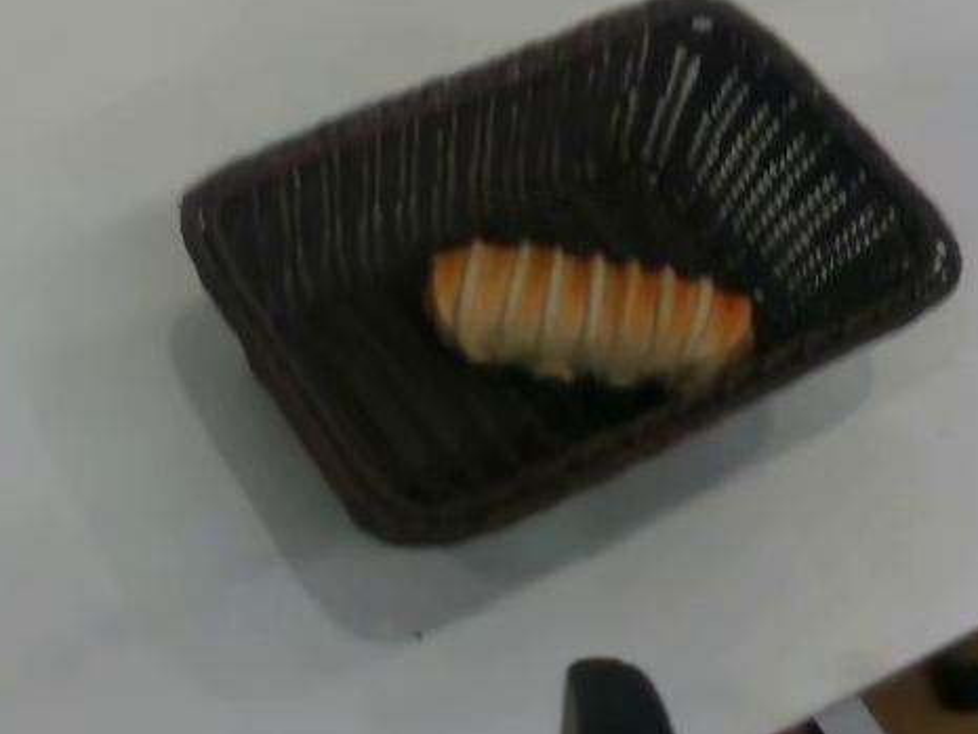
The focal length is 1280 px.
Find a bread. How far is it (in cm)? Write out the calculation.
Location: (560, 316)
Opposite edges: (427, 294), (752, 342)
Apparent span = sqrt((752 - 427)^2 + (342 - 294)^2) = 329 px
True span: about 14.5 cm
Depth = focal length * true span / apparent span = 1280 * 14.5 / 329 = 56.4 cm
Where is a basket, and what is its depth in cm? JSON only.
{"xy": [659, 133], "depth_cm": 65.1}
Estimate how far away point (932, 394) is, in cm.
62.7
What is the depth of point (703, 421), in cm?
50.6
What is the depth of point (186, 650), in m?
0.534
